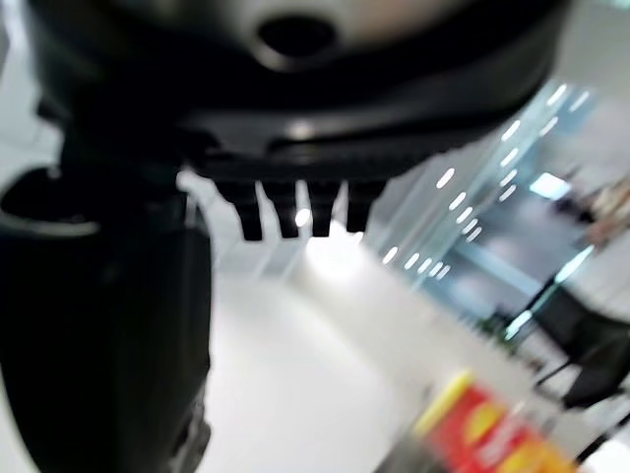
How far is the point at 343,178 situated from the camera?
7.9cm

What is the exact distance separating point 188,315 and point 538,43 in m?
0.09

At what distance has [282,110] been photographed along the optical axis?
0.06m

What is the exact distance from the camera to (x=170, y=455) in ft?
0.26

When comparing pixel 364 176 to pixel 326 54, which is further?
pixel 364 176

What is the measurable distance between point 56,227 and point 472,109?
0.286 ft

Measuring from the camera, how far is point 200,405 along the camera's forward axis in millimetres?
88

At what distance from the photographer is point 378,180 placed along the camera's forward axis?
0.09m

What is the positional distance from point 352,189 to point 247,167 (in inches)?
1.68

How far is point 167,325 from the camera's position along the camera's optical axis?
0.07 meters

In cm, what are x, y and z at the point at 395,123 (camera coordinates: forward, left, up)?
(6.2, -1.7, 2.6)

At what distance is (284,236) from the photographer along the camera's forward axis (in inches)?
4.97

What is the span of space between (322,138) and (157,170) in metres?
0.04

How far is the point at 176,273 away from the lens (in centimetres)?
7.0

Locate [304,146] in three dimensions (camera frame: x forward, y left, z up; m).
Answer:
(0.067, 0.002, 0.023)

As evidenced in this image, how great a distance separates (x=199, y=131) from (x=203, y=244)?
0.090 ft

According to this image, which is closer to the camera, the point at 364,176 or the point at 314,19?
the point at 314,19

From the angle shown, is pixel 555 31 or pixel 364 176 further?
pixel 364 176

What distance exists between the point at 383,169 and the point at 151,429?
0.09m

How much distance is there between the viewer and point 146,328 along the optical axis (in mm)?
67

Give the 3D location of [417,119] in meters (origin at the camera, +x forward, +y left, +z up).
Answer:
(0.062, -0.022, 0.026)
